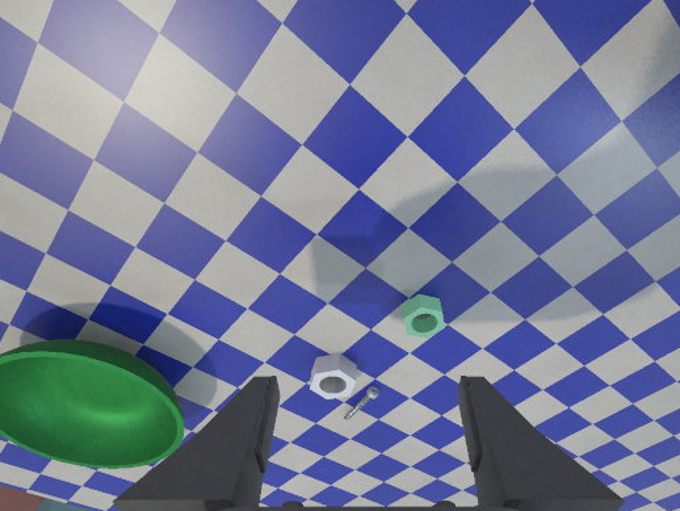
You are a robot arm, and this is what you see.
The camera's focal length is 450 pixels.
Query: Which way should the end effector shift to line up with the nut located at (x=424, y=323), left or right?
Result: Right
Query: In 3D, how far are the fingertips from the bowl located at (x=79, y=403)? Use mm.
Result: 157 mm
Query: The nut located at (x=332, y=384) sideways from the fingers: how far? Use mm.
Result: Left 17 mm
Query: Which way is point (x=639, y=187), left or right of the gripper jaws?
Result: Right
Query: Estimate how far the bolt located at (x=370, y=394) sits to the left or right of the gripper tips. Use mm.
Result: Right 1 mm
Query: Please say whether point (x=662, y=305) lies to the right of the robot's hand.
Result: Yes
